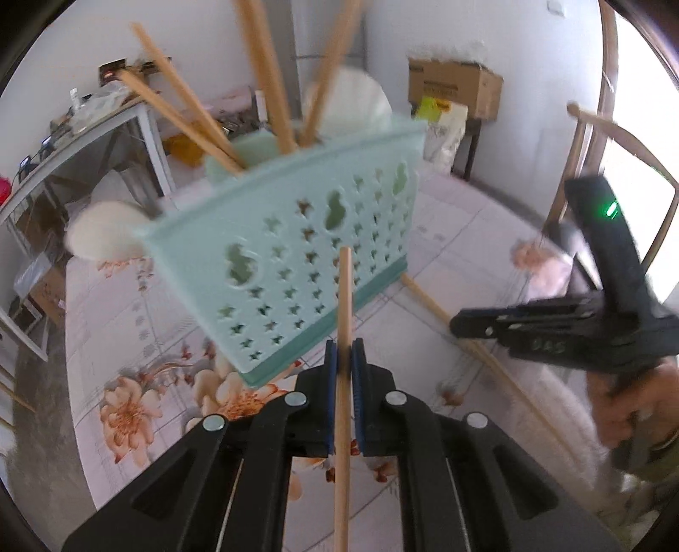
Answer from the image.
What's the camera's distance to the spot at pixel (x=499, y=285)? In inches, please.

About 8.9 inches from the camera.

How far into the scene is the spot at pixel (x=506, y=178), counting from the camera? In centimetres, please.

Depth: 120.0 centimetres.

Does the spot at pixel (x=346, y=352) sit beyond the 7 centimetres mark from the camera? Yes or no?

yes

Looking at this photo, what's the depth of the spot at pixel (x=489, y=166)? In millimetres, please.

Around 1243 millimetres.

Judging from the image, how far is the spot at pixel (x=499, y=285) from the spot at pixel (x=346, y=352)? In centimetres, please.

approx 19.6 centimetres

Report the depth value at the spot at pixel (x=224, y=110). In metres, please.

Roughly 1.372 metres from the viewpoint.

